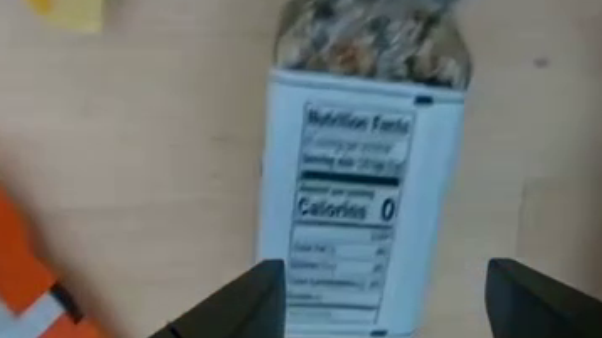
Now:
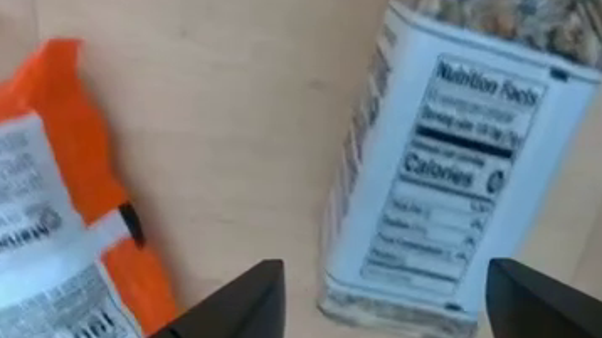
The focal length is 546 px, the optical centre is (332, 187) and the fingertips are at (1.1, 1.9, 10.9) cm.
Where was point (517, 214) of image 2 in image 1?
[418, 235]
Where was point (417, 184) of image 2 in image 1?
[315, 224]
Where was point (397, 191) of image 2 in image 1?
[297, 235]
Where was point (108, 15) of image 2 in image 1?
[1, 109]
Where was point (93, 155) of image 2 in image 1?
[11, 243]
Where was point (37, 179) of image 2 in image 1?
out of view
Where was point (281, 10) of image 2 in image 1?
[168, 76]
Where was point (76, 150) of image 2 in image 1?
out of view
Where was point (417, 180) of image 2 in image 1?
[314, 221]
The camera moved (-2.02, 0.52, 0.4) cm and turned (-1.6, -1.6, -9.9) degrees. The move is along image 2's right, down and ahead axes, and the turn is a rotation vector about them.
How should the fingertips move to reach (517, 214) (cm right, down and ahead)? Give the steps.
Match in image 1: (418, 235)
Lens distortion: small
With the camera's turn undone = (418, 235) rotated by (1.6, 1.6, 9.9) degrees = (425, 235)
Shift in x = 425 − 517 = -92 px
Pixels from centre = 425 − 332 = 93 px
Depth = (focal length × move right − pixels from centre × move ahead) / shift = (546 × (-2.02) − 93 × 0.4) / (-92) = (-1102.92 − 37.2) / (-92) = -1140.12 / (-92) = 12.4 cm
Right of the camera = (x − centre x) × depth / focal length = (517 − 332) × 12.4 / 546 = 4.2 cm
Down from the camera = (y − centre y) × depth / focal length = (214 − 187) × 12.4 / 546 = 0.6 cm
From the fingertips = (right, down, depth) − fingertips = (4.2, 0.6, 12.4) − (1.1, 1.9, 10.9) = (3.1, -1.3, 1.5) cm
Would the fingertips close on that exact spot? no
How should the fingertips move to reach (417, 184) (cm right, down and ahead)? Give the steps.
Match in image 1: (315, 224)
Lens distortion: small
With the camera's turn undone = (315, 224) rotated by (1.6, 1.6, 9.9) degrees = (325, 207)
Shift in x = 325 − 417 = -92 px
Pixels from centre = 325 − 332 = -7 px
Depth = (focal length × move right − pixels from centre × move ahead) / shift = (546 × (-2.02) − (-7) × 0.4) / (-92) = (-1102.92 − (-2.8)) / (-92) = -1100.12 / (-92) = 12.0 cm
Right of the camera = (x − centre x) × depth / focal length = (417 − 332) × 12.0 / 546 = 1.9 cm
Down from the camera = (y − centre y) × depth / focal length = (184 − 187) × 12.0 / 546 = -0.1 cm
From the fingertips = (right, down, depth) − fingertips = (1.9, -0.1, 12.0) − (1.1, 1.9, 10.9) = (0.8, -2.0, 1.1) cm
Would the fingertips close on that exact spot? no
